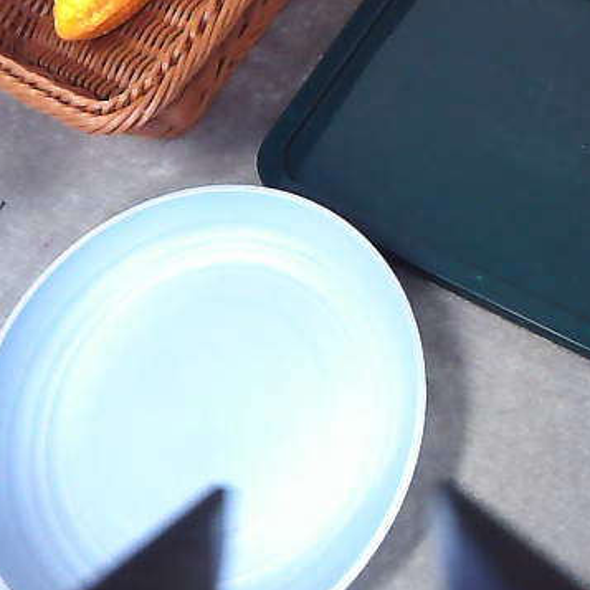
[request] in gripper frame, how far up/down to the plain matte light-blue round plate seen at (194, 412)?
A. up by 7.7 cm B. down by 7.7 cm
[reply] B
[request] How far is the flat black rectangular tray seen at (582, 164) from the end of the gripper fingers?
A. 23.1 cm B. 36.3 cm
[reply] A
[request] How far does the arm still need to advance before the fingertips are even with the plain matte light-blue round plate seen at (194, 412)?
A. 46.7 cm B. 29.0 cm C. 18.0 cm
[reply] C
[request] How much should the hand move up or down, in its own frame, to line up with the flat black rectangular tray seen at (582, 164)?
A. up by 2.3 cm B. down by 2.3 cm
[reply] A
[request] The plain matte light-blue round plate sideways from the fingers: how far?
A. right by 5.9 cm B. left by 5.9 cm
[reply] B
